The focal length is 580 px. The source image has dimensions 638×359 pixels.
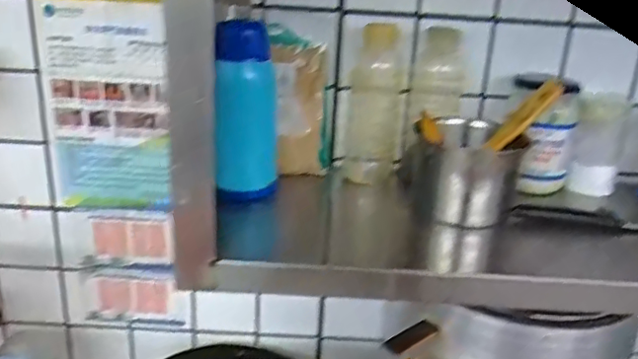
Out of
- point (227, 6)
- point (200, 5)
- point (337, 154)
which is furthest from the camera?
point (337, 154)

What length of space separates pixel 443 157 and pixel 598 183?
471 millimetres

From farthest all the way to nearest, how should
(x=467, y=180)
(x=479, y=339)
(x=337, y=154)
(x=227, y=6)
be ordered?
(x=337, y=154) → (x=227, y=6) → (x=467, y=180) → (x=479, y=339)

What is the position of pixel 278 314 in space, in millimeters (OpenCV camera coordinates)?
(-67, 220, 947)

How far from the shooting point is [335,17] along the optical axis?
0.816m

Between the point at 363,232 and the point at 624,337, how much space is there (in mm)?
354

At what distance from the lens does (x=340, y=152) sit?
85.2cm

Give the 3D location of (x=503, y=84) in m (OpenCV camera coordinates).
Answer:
(0.320, -0.166, 1.007)

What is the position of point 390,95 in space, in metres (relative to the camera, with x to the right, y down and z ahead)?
(0.094, -0.111, 0.763)

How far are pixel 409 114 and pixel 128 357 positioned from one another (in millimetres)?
611

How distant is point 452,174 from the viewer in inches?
27.75

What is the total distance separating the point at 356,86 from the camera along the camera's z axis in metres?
0.776

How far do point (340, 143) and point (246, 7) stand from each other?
0.748ft

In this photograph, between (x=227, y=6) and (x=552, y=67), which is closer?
(x=227, y=6)

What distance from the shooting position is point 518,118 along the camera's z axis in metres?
0.772

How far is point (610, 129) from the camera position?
1.021m

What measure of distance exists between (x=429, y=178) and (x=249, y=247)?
0.789ft

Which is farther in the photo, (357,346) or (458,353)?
(357,346)

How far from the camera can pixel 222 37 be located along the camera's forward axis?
26.17 inches

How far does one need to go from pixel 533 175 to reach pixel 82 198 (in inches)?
27.14

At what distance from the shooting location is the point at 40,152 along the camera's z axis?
84.9 cm

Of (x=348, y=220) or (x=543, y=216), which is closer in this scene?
(x=543, y=216)

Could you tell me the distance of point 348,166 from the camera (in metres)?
0.803
